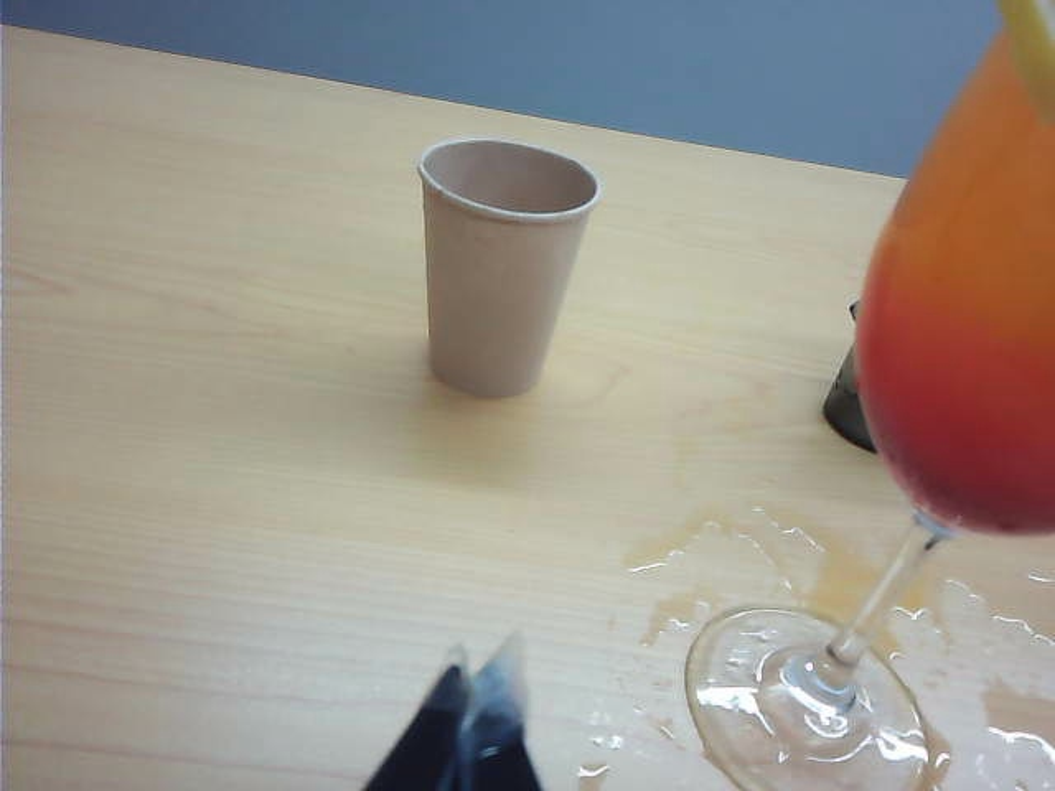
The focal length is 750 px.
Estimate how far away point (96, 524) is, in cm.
25.1
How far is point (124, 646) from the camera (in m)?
0.218
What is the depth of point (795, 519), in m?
0.305
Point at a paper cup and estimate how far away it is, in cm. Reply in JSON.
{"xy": [500, 262], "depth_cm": 28.6}
